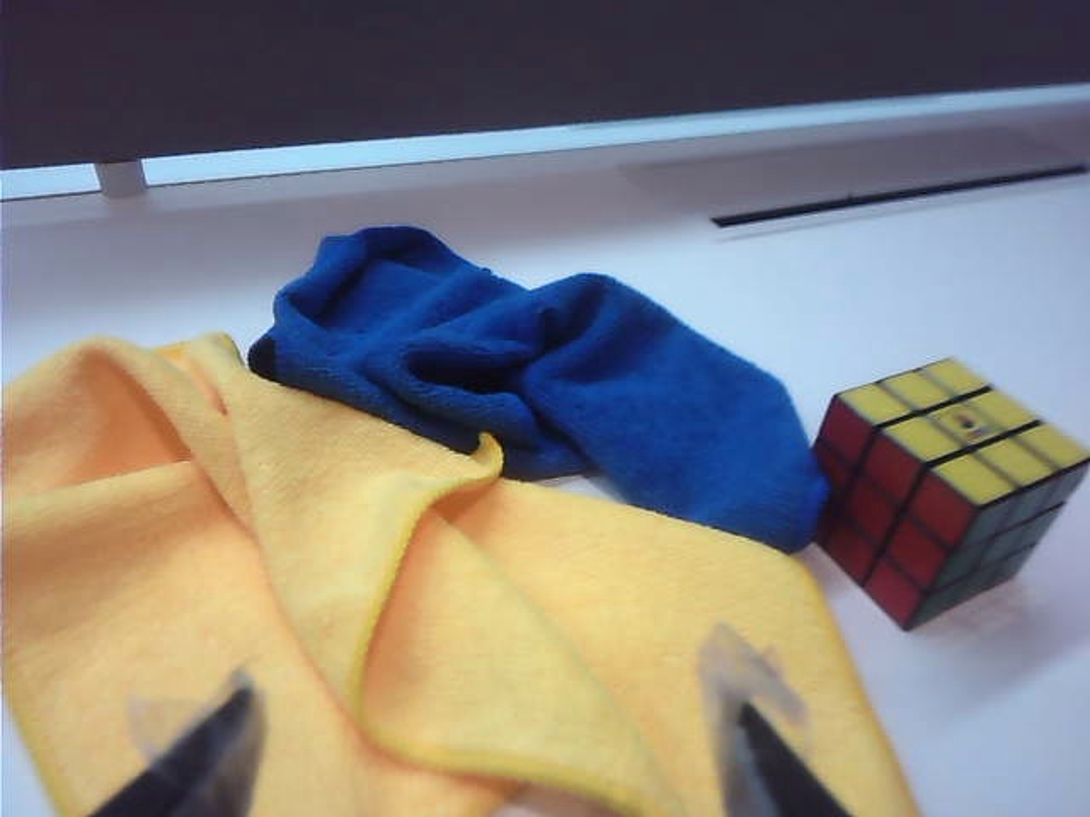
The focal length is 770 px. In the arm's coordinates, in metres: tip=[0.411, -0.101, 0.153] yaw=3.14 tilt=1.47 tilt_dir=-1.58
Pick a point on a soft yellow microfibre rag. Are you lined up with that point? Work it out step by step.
Soft yellow microfibre rag: at (394, 630)
Going straight down, the gripper lands: below the picture
Error right in the picture ≈ -0.034 m
Error up in the picture ≈ 0.084 m
Picture right, in the arm's axes = (cos(yaw), sin(yaw)) = (cos(3.14), sin(3.14)) = (-1.000, 0.002)
Picture up, in the arm's axes = (-sin(yaw), cos(yaw)) = (-0.002, -1.000)
Move = error right × picture right + error up × picture up = -0.034 × (-1.000, 0.002) + 0.084 × (-0.002, -1.000) = (0.034, -0.084) m
New position = tip + move = (0.411, -0.101) + (0.034, -0.084) = (0.445, -0.185) m
Distance to move = √(0.034² + (-0.084)²) = 0.091 m
Lined up (within 0.02 m)? 0.091 ≥ 0.02, so no
